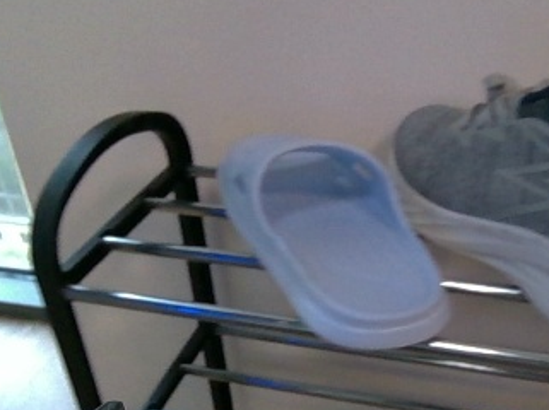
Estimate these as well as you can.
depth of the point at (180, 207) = 53.0 cm
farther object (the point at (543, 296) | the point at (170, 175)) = the point at (170, 175)
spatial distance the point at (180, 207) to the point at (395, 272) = 21.7 cm
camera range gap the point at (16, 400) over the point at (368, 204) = 72.9 cm
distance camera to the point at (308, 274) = 37.0 cm
